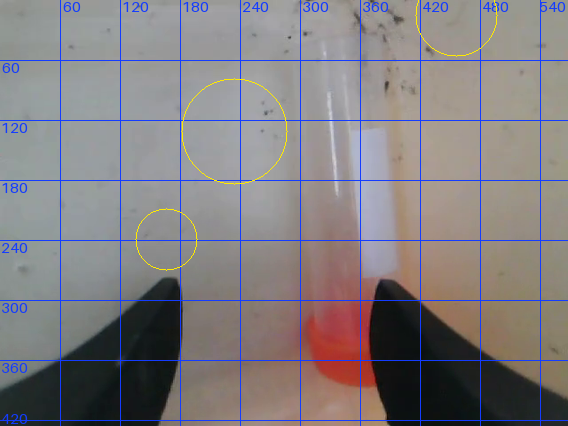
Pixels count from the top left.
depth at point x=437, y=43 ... 5 inches
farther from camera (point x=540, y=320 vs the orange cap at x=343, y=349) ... The orange cap at x=343, y=349
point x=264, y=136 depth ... 6 inches
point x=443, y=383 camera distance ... 3 inches
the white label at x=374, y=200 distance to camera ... 6 inches
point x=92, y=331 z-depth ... 5 inches
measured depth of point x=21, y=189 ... 5 inches
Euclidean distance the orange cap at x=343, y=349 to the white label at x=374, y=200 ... 2 inches
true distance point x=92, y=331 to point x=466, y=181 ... 5 inches
